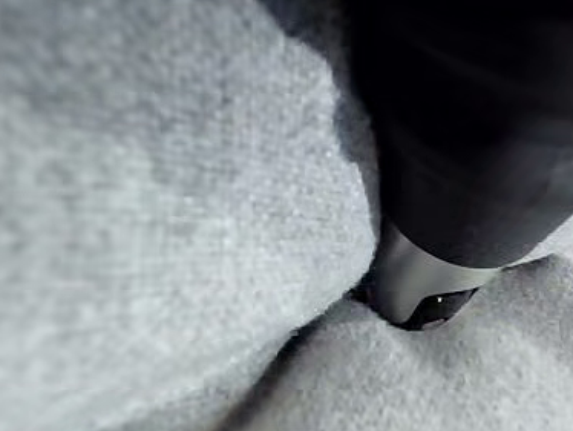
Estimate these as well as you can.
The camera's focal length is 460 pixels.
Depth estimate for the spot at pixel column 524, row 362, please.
The spot at pixel column 524, row 362 sits about 3.3 in away.
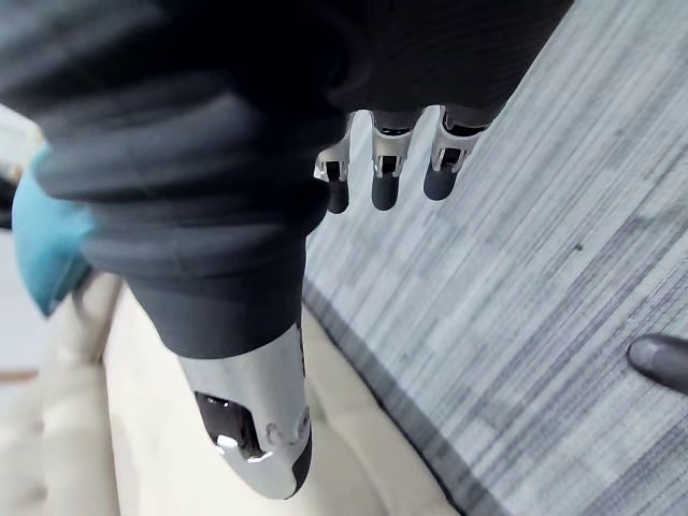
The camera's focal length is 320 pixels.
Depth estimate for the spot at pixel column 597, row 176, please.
The spot at pixel column 597, row 176 sits about 20.2 in away.
